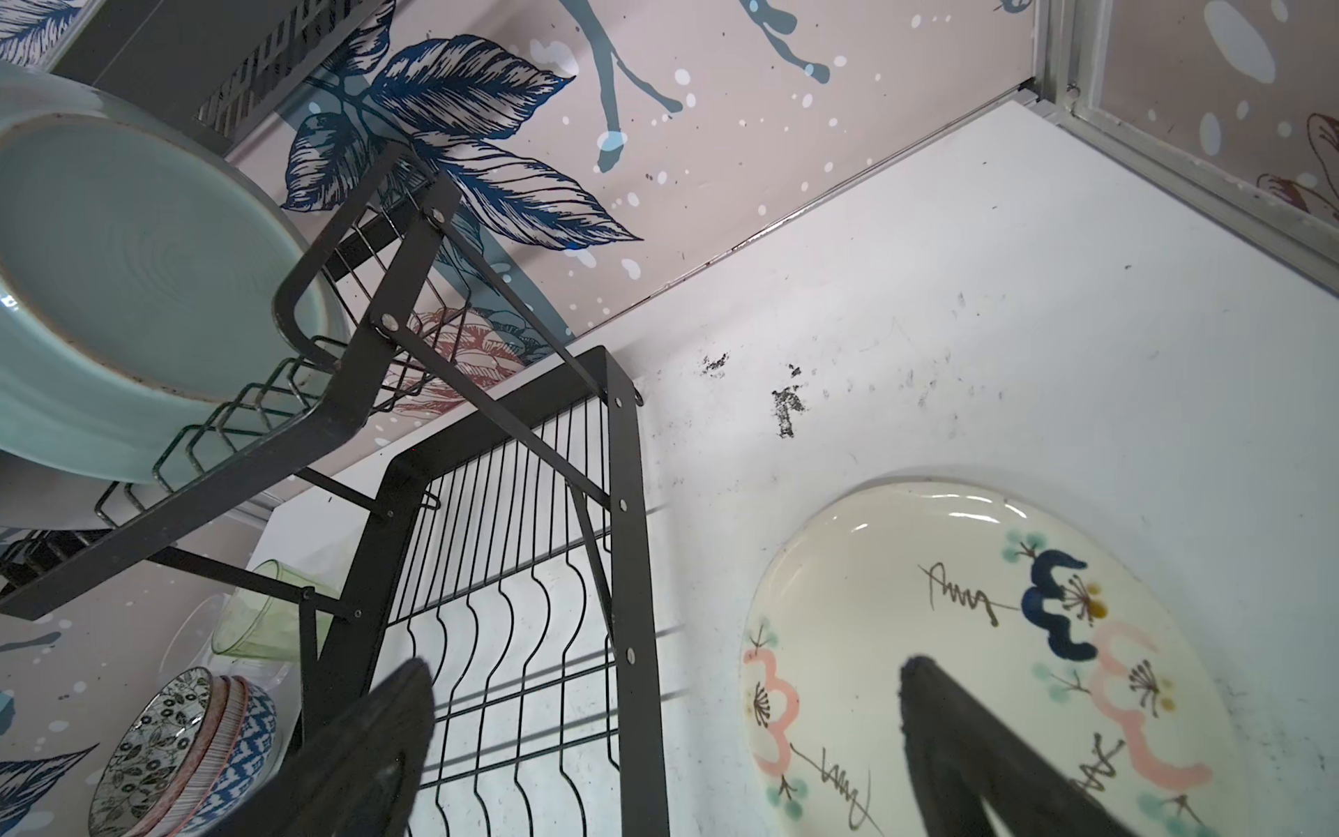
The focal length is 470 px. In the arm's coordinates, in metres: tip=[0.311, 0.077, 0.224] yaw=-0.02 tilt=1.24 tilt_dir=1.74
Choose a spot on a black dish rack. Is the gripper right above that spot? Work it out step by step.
Black dish rack: at (490, 585)
Spot straight below the gripper: (870, 777)
Gap right in the picture ~ -0.277 m
Gap up in the picture ~ 0.141 m
Picture right, in the arm's axes = (cos(yaw), sin(yaw)) = (cos(-0.02), sin(-0.02)) = (1.000, -0.020)
Picture up, in the arm's axes = (-sin(yaw), cos(yaw)) = (0.020, 1.000)
Move = gap right * picture right + gap up * picture up = -0.277 * (1.000, -0.020) + 0.141 * (0.020, 1.000) = (-0.274, 0.147) m
New position = tip + move = (0.311, 0.077) + (-0.274, 0.147) = (0.037, 0.224) m
Distance to move = sqrt((-0.274)**2 + 0.147**2) = 0.311 m
Lined up (within 0.02 m)? 0.311 >= 0.02, so no
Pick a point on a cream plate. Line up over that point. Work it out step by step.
Cream plate: at (941, 570)
Spot straight below the gripper: (870, 777)
Gap right in the picture ~ 0.062 m
Gap up in the picture ~ 0.082 m
Picture right, in the arm's axes = (cos(yaw), sin(yaw)) = (cos(-0.02), sin(-0.02)) = (1.000, -0.020)
Picture up, in the arm's axes = (-sin(yaw), cos(yaw)) = (0.020, 1.000)
Move = gap right * picture right + gap up * picture up = 0.062 * (1.000, -0.020) + 0.082 * (0.020, 1.000) = (0.064, 0.081) m
New position = tip + move = (0.311, 0.077) + (0.064, 0.081) = (0.375, 0.158) m
Distance to move = sqrt(0.064**2 + 0.081**2) = 0.103 m
Lined up to begin with (within 0.02 m)? 0.103 >= 0.02, so no
